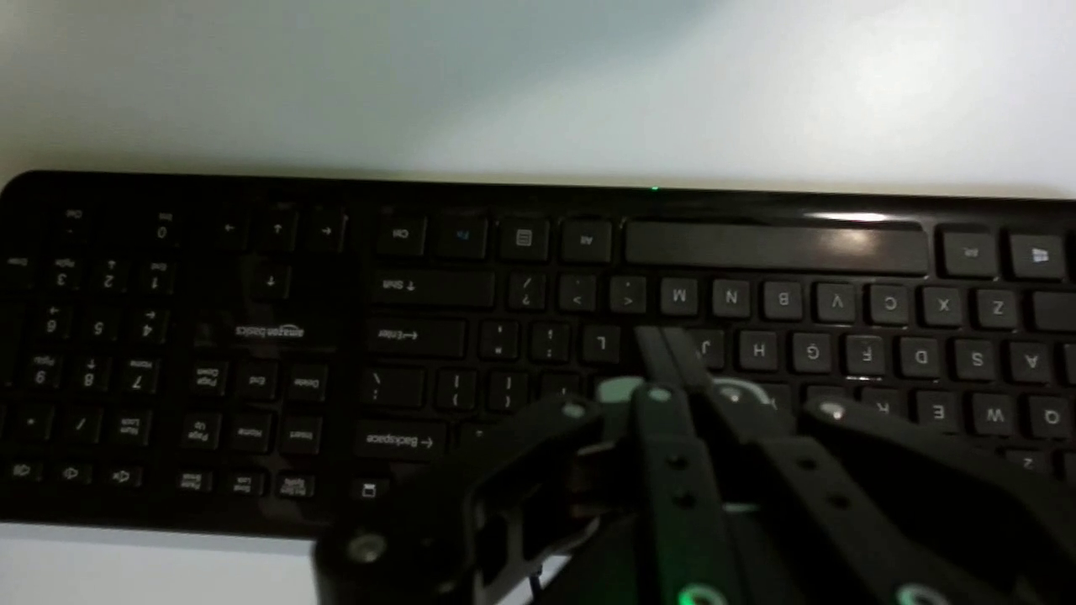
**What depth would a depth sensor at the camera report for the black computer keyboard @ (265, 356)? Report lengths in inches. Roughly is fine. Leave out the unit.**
9

